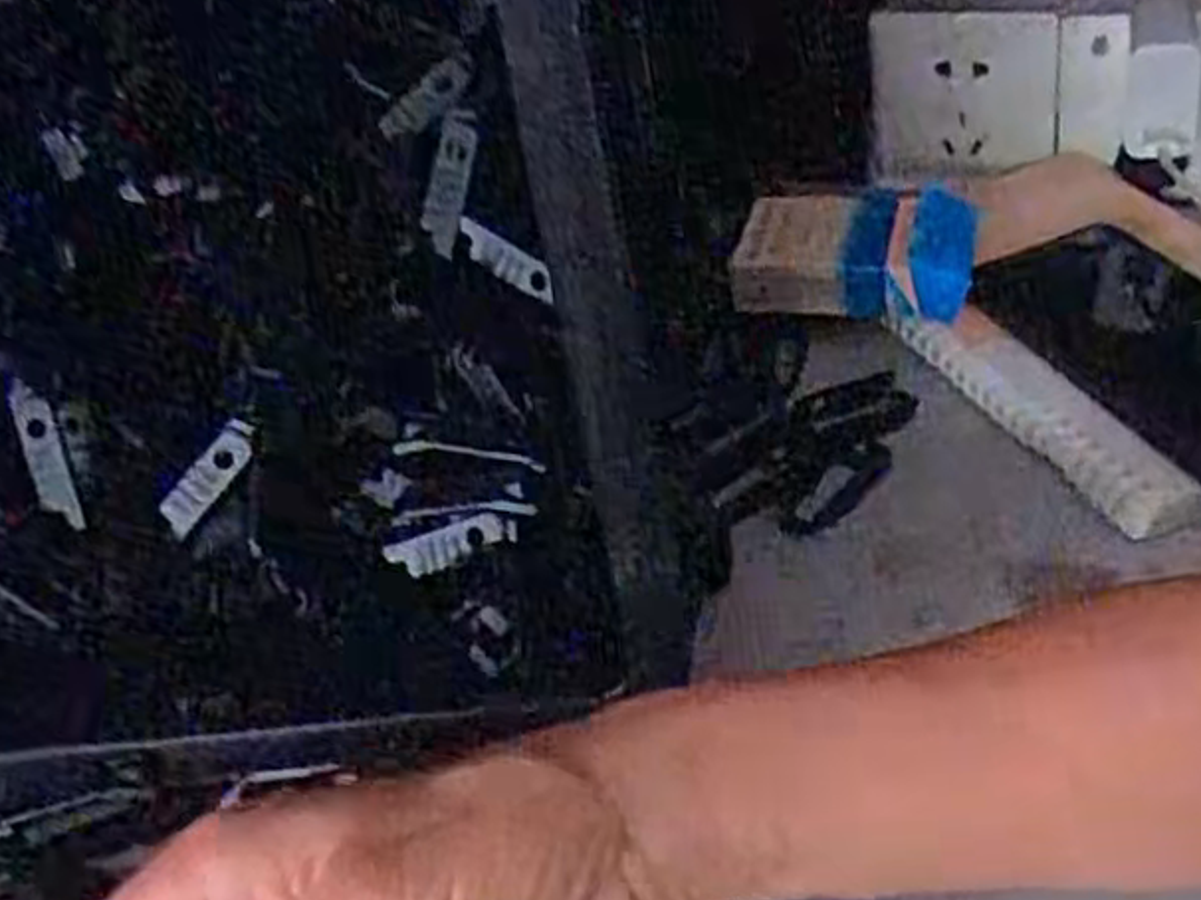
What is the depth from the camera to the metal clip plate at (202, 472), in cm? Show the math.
Edges: (254, 425), (169, 526)
Actual size parallel to the image plane ≈ 4.0 cm
Size in pixels = √((254 − 169)² + (526 − 425)²) = 132 px
Focal length ≈ 1330 px
Depth = focal length × actual size / size in pixels = 1330 × 4.0 / 132 = 40.3 cm
